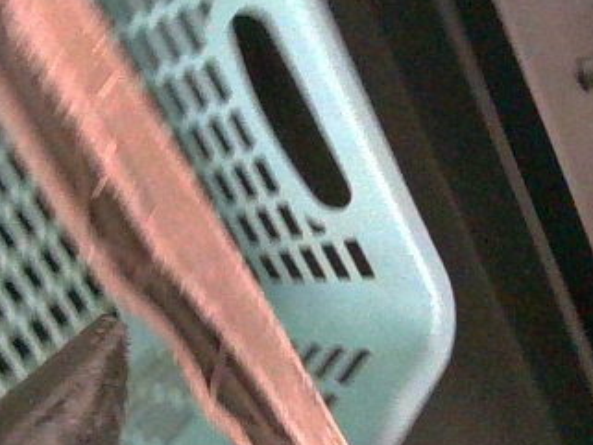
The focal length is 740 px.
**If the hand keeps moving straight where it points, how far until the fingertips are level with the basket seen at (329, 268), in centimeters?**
approximately 25.2 centimeters

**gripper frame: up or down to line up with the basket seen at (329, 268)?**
down

